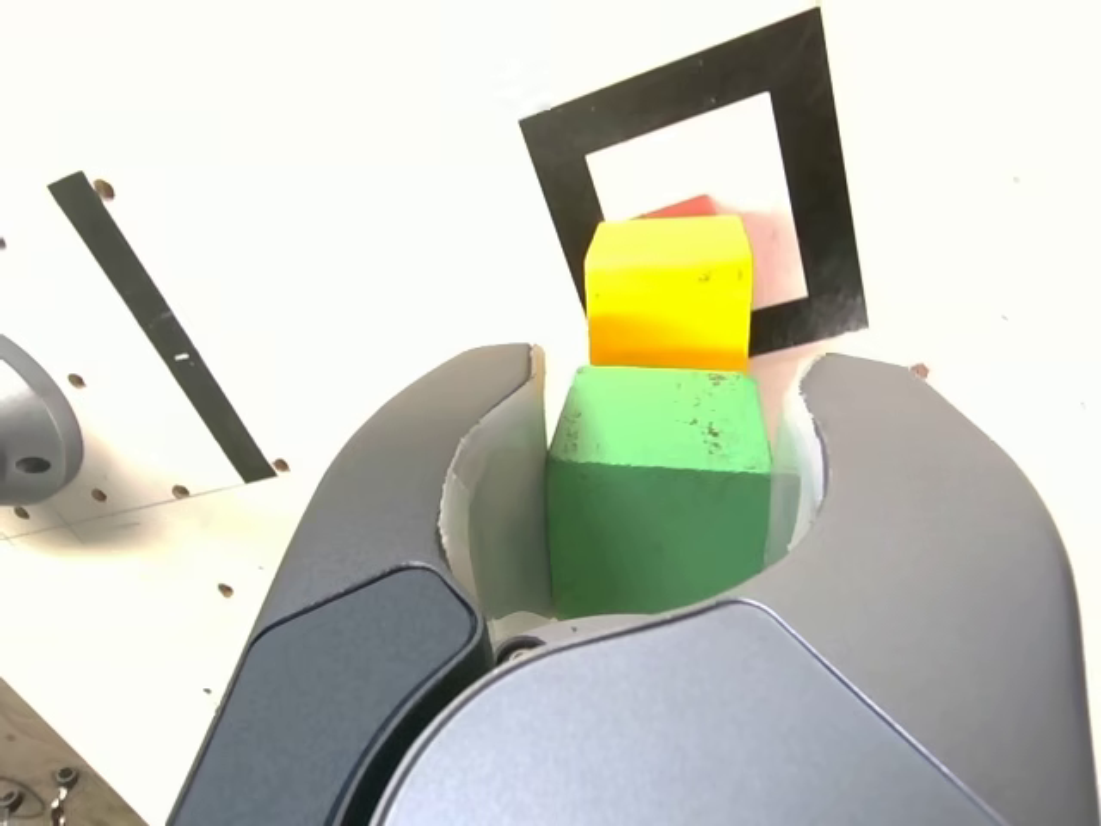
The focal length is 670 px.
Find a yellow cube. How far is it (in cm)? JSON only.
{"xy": [671, 293], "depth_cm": 16.2}
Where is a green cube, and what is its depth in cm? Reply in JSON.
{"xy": [652, 480], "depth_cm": 11.0}
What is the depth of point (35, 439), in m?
0.32
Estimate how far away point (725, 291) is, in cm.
16.0
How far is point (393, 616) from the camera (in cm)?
6.9
